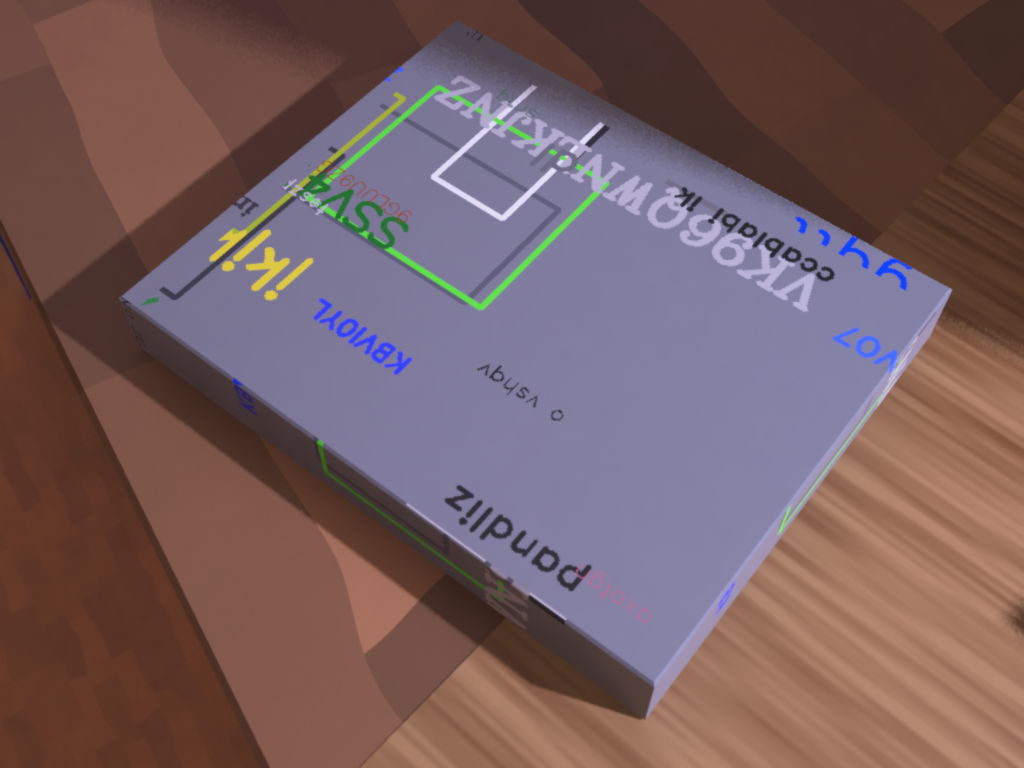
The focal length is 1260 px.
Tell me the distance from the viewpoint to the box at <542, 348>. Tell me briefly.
The box at <542, 348> sits 344 mm from the camera.
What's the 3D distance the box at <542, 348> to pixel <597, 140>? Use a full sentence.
Measured point to point, the box at <542, 348> and pixel <597, 140> are 81 mm apart.
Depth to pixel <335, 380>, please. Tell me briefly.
The photo places pixel <335, 380> at a depth of 337 mm.
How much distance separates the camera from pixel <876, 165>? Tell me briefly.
Pixel <876, 165> is at a depth of 416 mm.
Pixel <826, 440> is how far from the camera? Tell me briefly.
Pixel <826, 440> lies at roughly 328 mm from the camera.
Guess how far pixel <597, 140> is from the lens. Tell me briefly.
From the lens, pixel <597, 140> is about 388 mm away.
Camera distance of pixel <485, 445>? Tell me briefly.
The camera sees pixel <485, 445> at a depth of 327 mm.
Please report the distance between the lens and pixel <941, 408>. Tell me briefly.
Pixel <941, 408> appears at a camera distance of 363 mm.
